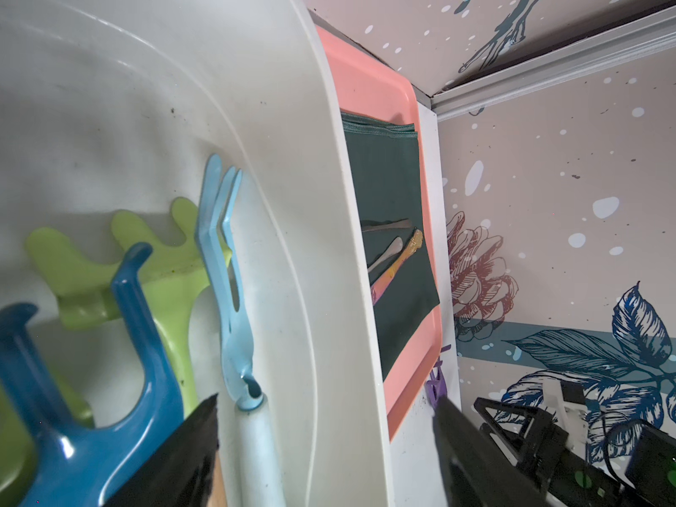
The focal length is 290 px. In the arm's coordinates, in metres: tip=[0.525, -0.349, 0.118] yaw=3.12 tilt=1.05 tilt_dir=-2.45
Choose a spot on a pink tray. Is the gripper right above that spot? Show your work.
Pink tray: at (374, 92)
Where the gripper would land: (216, 374)
Error right in the image ≈ 0.203 m
Error up in the image ≈ 0.253 m
Image right, in the arm's axes = (cos(yaw), sin(yaw)) = (cos(3.12), sin(3.12)) = (-1.000, 0.022)
Image up, in the arm's axes = (-sin(yaw), cos(yaw)) = (-0.022, -1.000)
Move = error right × image right + error up × image up = 0.203 × (-1.000, 0.022) + 0.253 × (-0.022, -1.000) = (-0.209, -0.249) m
Target = tip + move = (0.525, -0.349) + (-0.209, -0.249) = (0.316, -0.598) m
Length of the move = √((-0.209)² + (-0.249)²) = 0.325 m
Lined up (within 0.02 m)? 0.325 ≥ 0.02, so no
